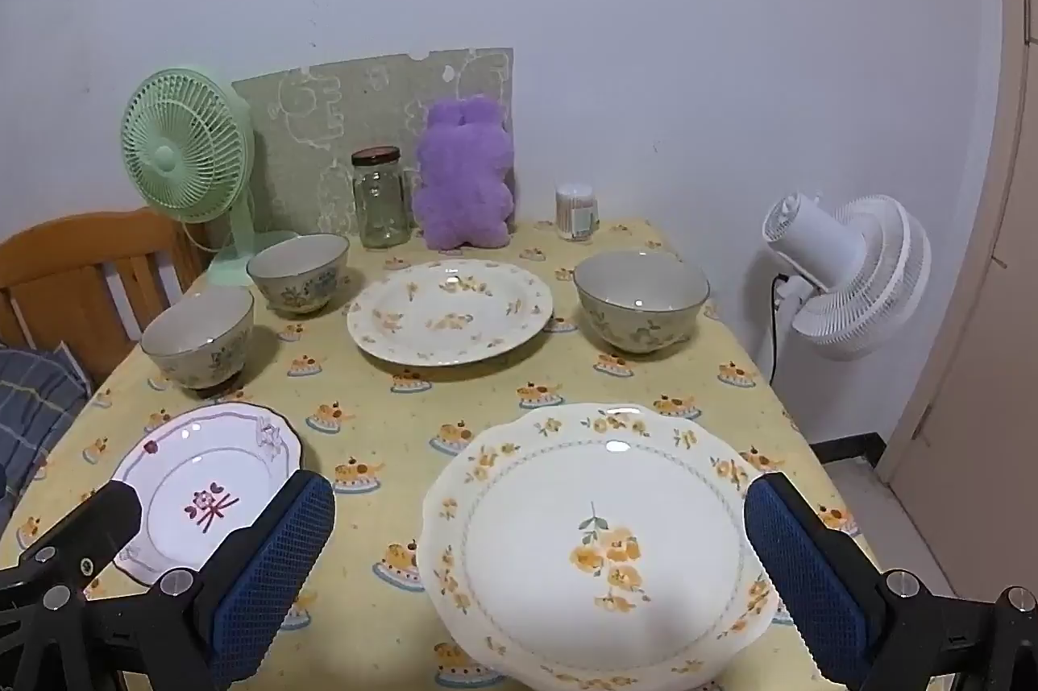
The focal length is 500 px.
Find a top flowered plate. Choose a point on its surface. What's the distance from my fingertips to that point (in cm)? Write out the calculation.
Where the fingertips would meet: pixel (542, 471), depth ≈ 12.9 cm
Top flowered plate: pixel (458, 311), depth ≈ 52.7 cm
Ahead = object depth - fingertip depth = 52.7 - 12.9 = 39.8 cm
Right of the fingertips ≈ -8.6 cm
Down from the fingertips ≈ -6.2 cm
Distance = √(ahead² + right² + down²) = √(39.8² + (-8.6)² + (-6.2)²) = 41.2 cm
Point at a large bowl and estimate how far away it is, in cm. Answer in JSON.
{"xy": [212, 311], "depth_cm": 43.7}
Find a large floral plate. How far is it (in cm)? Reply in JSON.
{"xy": [588, 562], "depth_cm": 27.3}
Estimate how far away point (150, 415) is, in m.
0.375
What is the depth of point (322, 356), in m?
0.466
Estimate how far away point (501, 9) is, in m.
0.608
